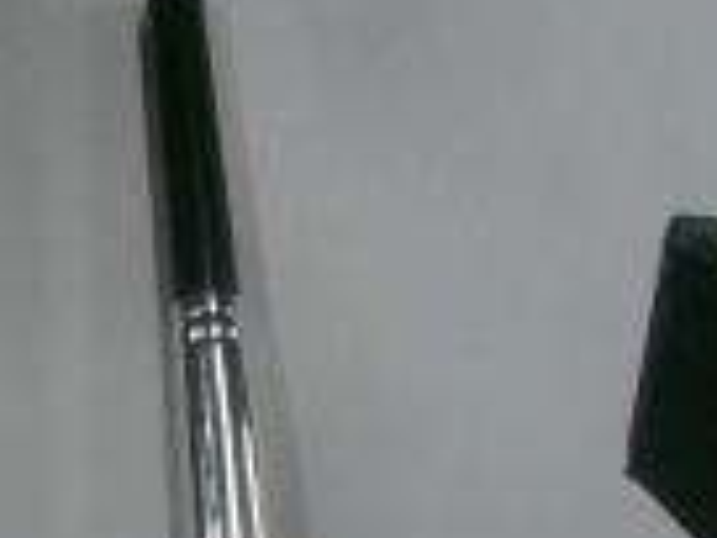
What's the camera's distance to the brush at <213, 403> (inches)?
Maybe 7.3 in.
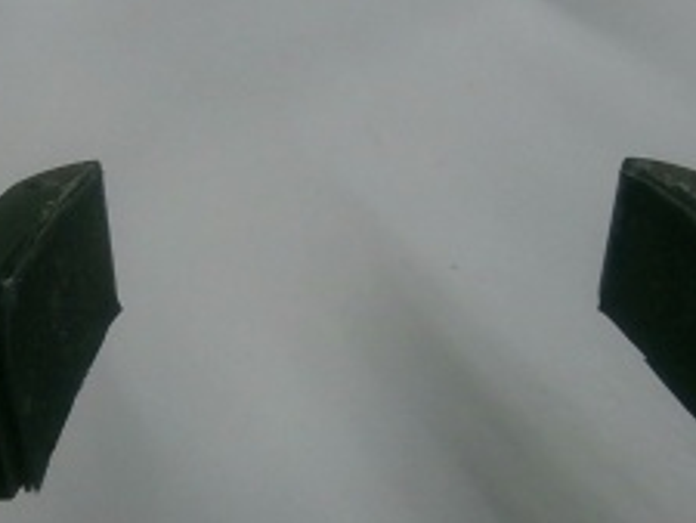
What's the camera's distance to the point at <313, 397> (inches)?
Maybe 6.1 in.
